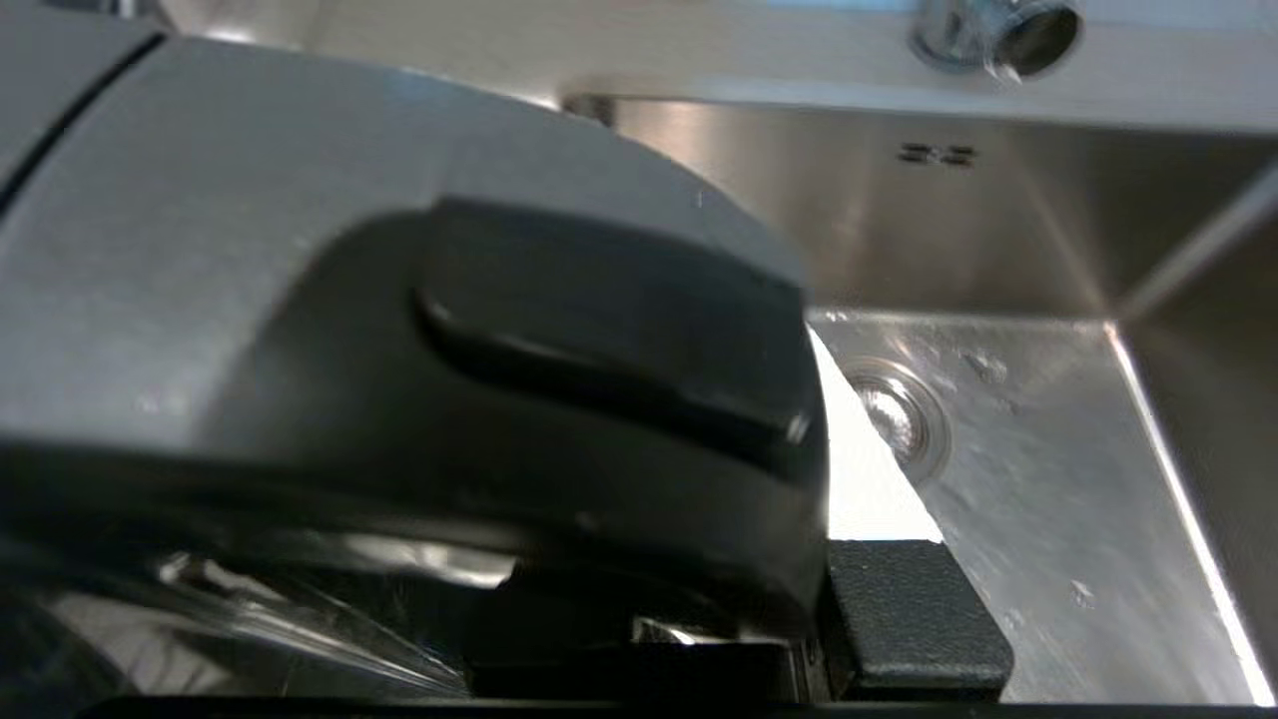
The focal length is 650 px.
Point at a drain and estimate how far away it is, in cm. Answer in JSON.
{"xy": [903, 407], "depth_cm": 53.3}
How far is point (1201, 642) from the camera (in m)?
0.45
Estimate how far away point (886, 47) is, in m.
0.41
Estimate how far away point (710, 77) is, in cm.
39.5
